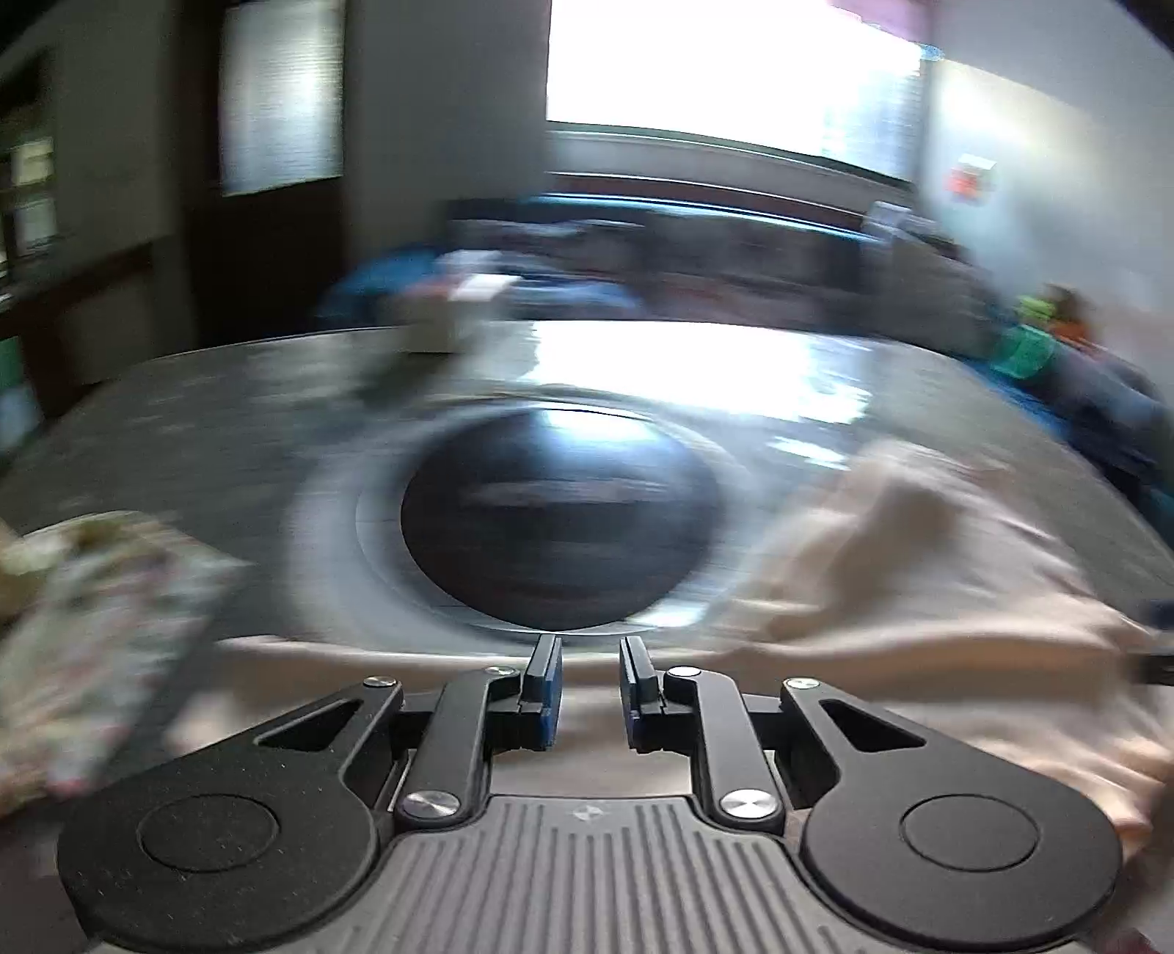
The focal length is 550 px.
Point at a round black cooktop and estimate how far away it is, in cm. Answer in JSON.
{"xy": [552, 518], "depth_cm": 31.3}
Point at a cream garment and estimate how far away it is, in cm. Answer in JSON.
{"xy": [907, 584], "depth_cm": 26.6}
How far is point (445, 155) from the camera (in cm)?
161.9
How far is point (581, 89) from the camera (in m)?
2.05
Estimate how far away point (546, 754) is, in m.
0.18
